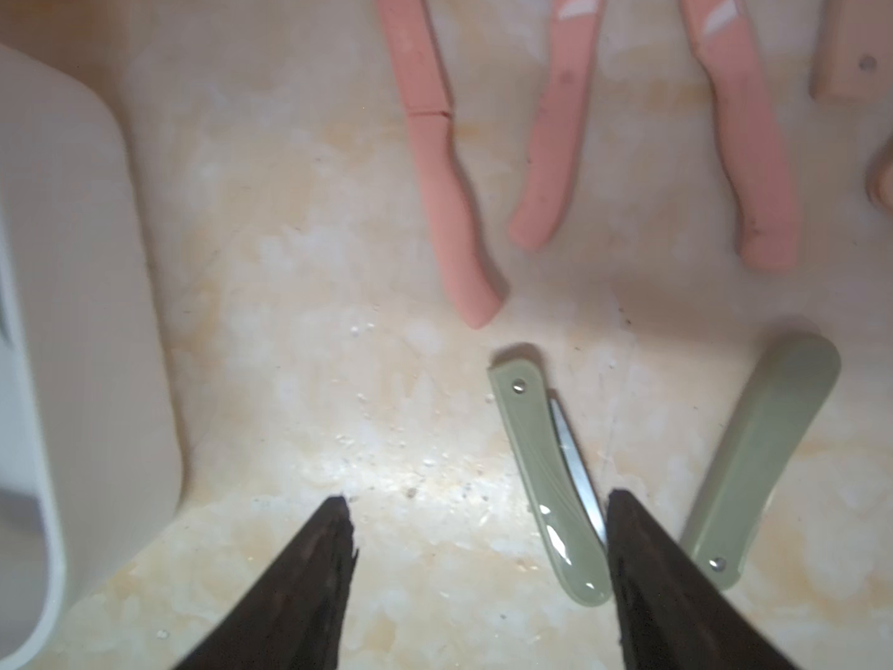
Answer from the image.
Report fingertip-to-pink knives at pixel (440, 149) range.
=> Approx. 14.0 cm.
how far left or right do the fingers have to go to be in line with the white box at pixel (86, 311)
=> 15.8 cm left.
